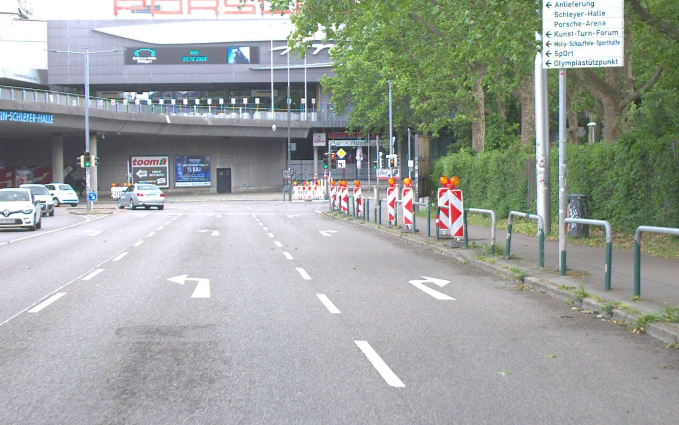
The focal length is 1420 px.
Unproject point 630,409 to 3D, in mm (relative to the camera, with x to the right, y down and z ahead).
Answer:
(1983, 1332, 9662)

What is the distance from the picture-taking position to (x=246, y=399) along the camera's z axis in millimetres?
9987

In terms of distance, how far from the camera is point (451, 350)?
1298 cm

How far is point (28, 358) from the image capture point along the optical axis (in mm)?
12031

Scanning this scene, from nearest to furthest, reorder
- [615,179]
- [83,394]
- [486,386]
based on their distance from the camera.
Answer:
[83,394], [486,386], [615,179]

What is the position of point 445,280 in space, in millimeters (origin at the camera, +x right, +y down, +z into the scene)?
(1707, 1076, 22779)

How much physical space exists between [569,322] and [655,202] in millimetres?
15007

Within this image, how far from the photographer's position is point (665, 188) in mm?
30101

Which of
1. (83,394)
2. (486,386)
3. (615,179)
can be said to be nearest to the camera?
(83,394)

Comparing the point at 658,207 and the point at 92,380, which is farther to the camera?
the point at 658,207

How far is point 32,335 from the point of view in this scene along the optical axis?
45.2 feet

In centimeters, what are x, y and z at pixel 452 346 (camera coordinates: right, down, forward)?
(106, 124, 1329)

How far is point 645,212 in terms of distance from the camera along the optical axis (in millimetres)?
30979

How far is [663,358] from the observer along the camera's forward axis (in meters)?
12.7

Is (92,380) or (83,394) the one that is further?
(92,380)

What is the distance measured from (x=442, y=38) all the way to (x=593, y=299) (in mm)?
38942

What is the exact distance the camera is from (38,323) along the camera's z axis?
15.0m

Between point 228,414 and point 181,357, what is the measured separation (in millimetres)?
3141

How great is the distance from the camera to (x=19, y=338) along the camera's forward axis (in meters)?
13.6

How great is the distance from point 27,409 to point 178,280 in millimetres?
12561

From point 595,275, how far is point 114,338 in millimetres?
9991

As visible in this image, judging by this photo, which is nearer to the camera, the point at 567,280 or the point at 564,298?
the point at 564,298

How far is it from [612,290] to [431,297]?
2.43m
